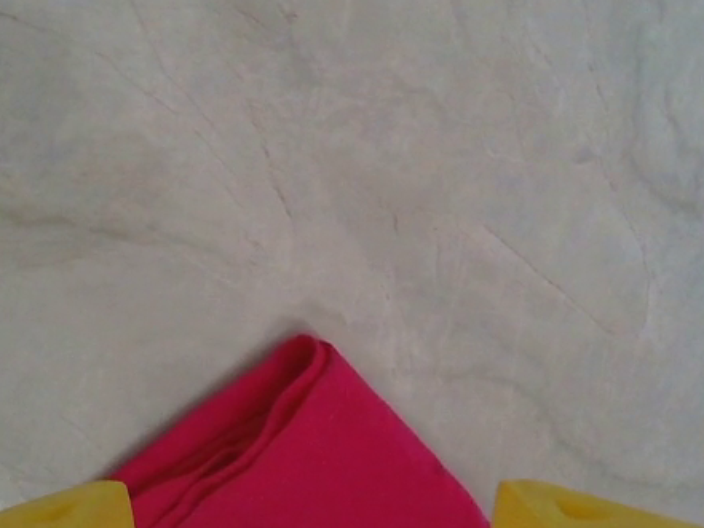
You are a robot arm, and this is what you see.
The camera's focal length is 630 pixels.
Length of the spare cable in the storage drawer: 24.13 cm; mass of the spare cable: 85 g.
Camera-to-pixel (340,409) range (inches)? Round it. 9 in.
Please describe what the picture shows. The picture shows a folded, pinkish-red cloth lying on a pale grey, veined surface, with two yellow gripper fingertips visible at the bottom edge.
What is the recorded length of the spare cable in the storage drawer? 24.13 cm
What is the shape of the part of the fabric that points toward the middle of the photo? A folded, pointed corner
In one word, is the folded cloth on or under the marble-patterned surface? On
